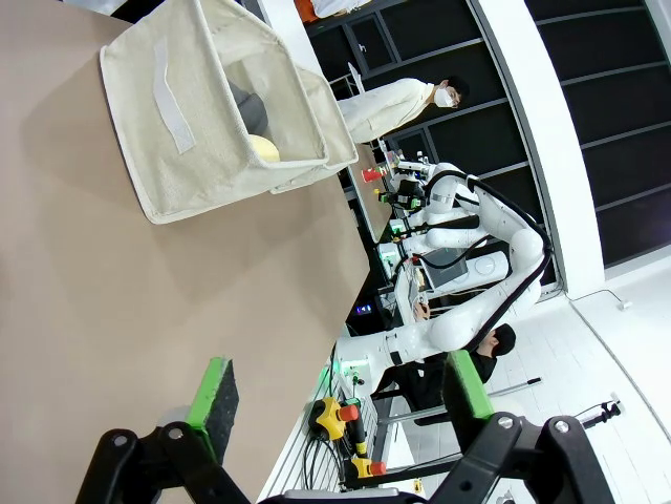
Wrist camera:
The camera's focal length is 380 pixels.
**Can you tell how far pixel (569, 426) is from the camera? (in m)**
About 0.091 m.

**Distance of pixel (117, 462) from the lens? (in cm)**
About 8.0 cm.

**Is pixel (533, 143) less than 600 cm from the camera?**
Yes.

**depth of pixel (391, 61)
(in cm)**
About 401.3 cm.

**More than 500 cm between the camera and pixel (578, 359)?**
No.

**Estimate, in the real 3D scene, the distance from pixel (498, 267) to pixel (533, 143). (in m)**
About 1.467 m.

